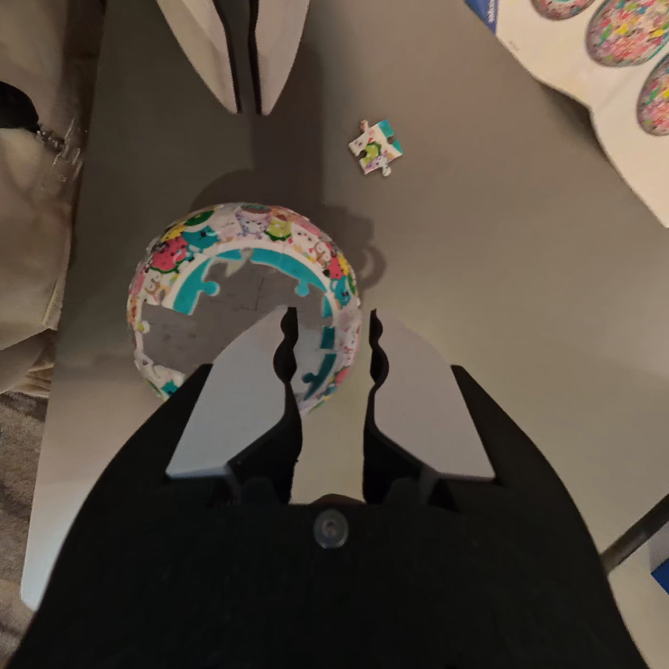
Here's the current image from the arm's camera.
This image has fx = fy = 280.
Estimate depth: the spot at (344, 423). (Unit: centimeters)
The camera is 26.9 centimeters from the spot at (344, 423).
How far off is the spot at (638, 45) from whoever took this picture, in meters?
0.166 meters or so.
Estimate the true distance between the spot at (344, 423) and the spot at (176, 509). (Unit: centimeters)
Best guess: 22.4 centimeters.
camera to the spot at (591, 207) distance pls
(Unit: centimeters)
About 20.0 centimeters.
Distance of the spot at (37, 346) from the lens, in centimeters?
Approximately 27.6 centimeters.
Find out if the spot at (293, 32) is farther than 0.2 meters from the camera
No
